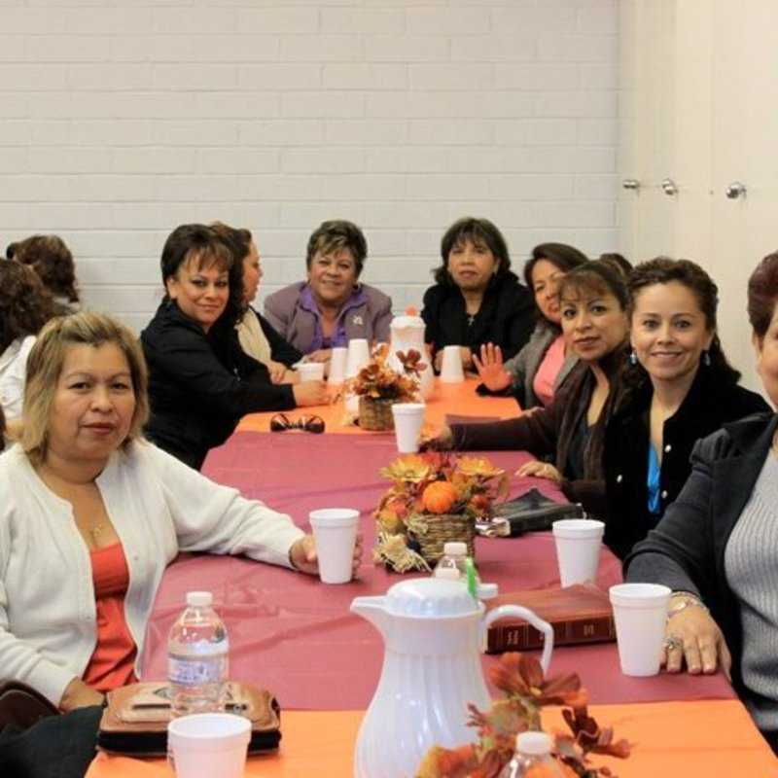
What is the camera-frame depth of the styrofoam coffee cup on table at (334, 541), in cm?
281.4
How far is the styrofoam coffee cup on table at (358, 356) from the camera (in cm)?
577.0
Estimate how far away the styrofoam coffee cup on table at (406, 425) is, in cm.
429.7
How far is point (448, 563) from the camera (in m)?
2.397
